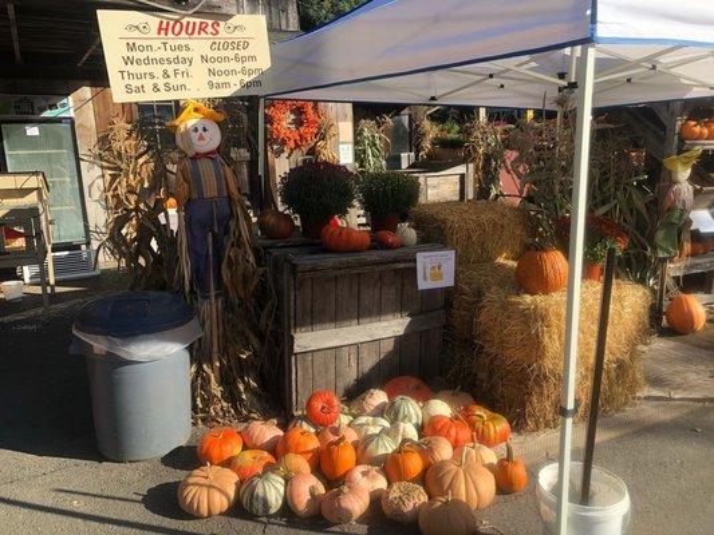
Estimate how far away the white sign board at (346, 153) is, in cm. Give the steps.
Opposite edges: (346, 142), (346, 165)
Actual size ≈ 33.3 cm
Size in pixels = 165 - 142 = 23 px
Focal length ≈ 590 px
Depth = focal length · actual size / size in pixels = 590 · 33.3 / 23 = 854.2 cm
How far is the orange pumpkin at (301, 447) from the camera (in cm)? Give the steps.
Opposite edges: (278, 442), (319, 455)
Actual size ≈ 23.4 cm
Size in pixels = √((319 - 278)² + (455 - 442)²) = 43 px
Depth = focal length · actual size / size in pixels = 590 · 23.4 / 43 = 321.1 cm
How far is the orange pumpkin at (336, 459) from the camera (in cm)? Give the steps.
Opposite edges: (338, 437), (338, 481)
Actual size ≈ 22.8 cm
Size in pixels = 481 - 437 = 44 px
Depth = focal length · actual size / size in pixels = 590 · 22.8 / 44 = 305.7 cm
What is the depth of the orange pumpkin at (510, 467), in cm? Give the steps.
Opposite edges: (507, 441), (518, 493)
Actual size ≈ 27.1 cm
Size in pixels = √((518 - 507)² + (493 - 441)²) = 53 px
Depth = focal length · actual size / size in pixels = 590 · 27.1 / 53 = 301.7 cm
